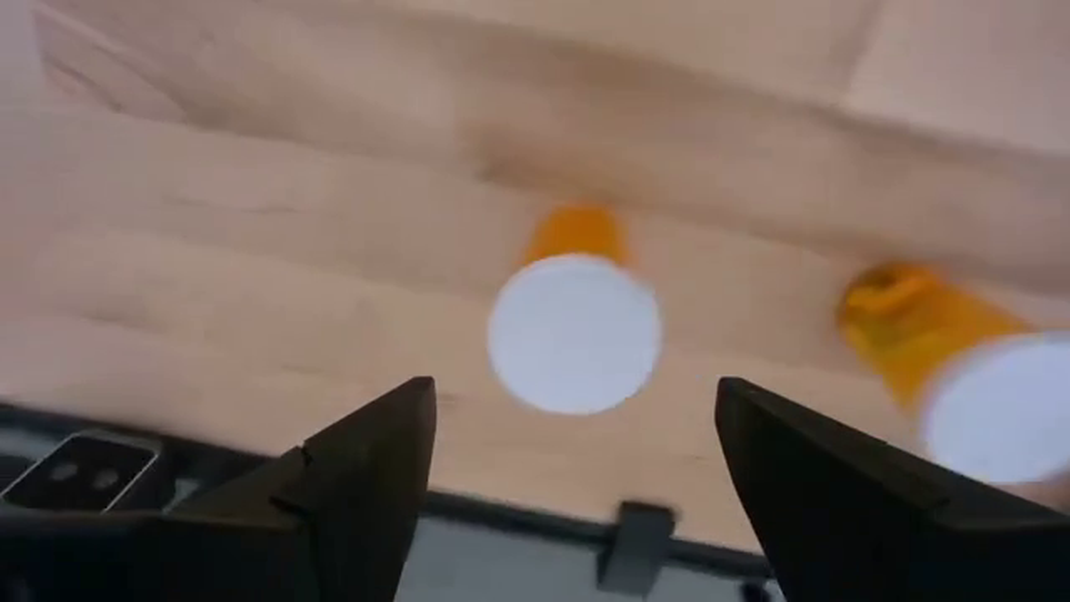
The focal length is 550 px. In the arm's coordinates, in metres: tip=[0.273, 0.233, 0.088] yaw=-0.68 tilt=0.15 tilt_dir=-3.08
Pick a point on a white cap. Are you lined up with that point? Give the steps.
White cap: pixel (574, 333)
Where the gripper would land: (586, 321)
Error right in the image ≈ -0.003 m
Error up in the image ≈ -0.004 m
Image right, in the arm's axes = (cos(yaw), sin(yaw)) = (cos(-0.68), sin(-0.68)) = (0.778, -0.629)
Image up, in the arm's axes = (-sin(yaw), cos(yaw)) = (0.629, 0.778)
Move = error right · image right + error up · image up = -0.003 · (0.778, -0.629) + (-0.004) · (0.629, 0.778) = (-0.005, -0.001) m
Goal = tip + move = (0.273, 0.233) + (-0.005, -0.001) = (0.268, 0.232) m
Distance to move = √((-0.005)² + (-0.001)²) = 0.005 m
Lined up (within 0.02 m)? 0.005 < 0.02, so yes
